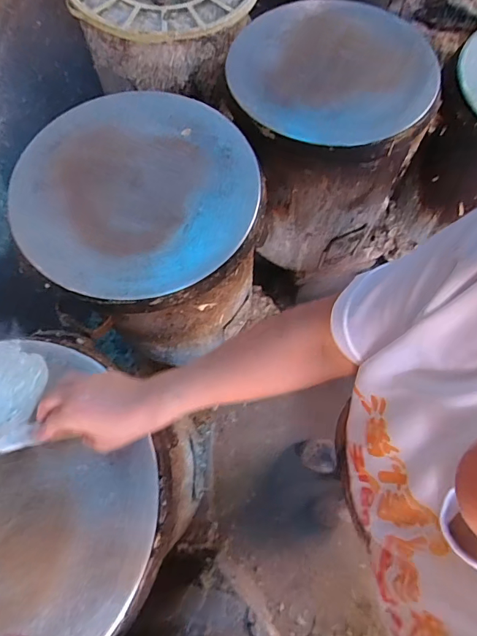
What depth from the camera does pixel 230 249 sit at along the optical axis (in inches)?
24.03

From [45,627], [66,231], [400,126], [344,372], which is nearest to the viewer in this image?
[344,372]

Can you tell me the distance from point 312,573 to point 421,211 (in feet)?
3.522

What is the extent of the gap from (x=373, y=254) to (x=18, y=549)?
1.041 meters

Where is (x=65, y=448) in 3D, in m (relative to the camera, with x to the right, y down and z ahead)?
(-0.201, 0.150, 0.500)

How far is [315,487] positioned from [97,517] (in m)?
1.017

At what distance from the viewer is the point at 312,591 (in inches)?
49.54

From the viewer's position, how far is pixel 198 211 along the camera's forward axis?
2.024 ft

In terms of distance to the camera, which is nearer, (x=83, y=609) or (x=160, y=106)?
(x=83, y=609)

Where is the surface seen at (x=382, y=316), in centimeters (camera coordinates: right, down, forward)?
(10.5, -0.2, 29.9)

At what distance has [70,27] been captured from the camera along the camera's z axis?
1052 mm

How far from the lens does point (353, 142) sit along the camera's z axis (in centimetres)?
66.2

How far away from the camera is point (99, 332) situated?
2.286ft

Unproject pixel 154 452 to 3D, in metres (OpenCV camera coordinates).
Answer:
(-0.099, 0.157, 0.504)

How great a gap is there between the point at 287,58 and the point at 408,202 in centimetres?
48.9

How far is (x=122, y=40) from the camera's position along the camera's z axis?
80.9 cm

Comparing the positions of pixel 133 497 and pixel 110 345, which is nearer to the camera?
pixel 133 497

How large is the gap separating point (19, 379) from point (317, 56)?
2.346ft

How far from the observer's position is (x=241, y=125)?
0.700 metres

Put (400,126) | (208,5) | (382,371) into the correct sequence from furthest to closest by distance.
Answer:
(208,5), (400,126), (382,371)

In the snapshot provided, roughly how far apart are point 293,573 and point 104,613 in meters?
0.971

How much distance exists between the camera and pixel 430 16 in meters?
1.064

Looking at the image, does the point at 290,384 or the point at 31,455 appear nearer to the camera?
the point at 290,384
